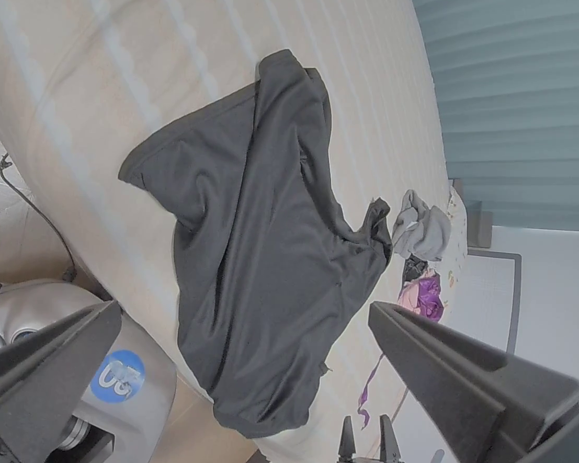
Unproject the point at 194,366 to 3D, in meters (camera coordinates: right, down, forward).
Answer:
(-0.101, 0.155, 0.284)

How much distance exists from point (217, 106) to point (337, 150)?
0.25 metres

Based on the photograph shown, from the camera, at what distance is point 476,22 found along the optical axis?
3.377ft

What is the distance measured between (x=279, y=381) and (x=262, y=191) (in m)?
0.29

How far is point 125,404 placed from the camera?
37.2cm

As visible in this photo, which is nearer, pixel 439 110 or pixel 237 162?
pixel 237 162

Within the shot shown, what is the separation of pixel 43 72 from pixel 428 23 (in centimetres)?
174.7

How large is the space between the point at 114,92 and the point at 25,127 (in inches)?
3.15

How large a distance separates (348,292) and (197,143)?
0.39m

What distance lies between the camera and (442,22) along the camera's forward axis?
1117 mm

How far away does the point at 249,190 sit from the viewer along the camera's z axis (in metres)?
0.27

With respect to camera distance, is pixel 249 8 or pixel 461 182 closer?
pixel 249 8

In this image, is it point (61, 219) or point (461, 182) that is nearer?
point (61, 219)

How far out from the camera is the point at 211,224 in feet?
0.80

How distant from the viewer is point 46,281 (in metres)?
0.31

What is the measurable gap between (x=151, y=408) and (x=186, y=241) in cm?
39.7

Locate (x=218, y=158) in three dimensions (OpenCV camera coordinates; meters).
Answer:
(-0.068, -0.070, 0.249)

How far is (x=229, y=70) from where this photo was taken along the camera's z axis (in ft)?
0.83

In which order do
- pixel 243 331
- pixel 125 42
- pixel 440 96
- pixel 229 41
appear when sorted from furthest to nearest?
pixel 440 96
pixel 243 331
pixel 229 41
pixel 125 42

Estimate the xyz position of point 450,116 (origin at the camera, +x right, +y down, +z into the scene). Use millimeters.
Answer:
(1008, -650, 1463)

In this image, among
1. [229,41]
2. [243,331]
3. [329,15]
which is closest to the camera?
[229,41]

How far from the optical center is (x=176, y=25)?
0.20 meters

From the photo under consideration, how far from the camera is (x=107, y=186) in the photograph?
0.605 ft
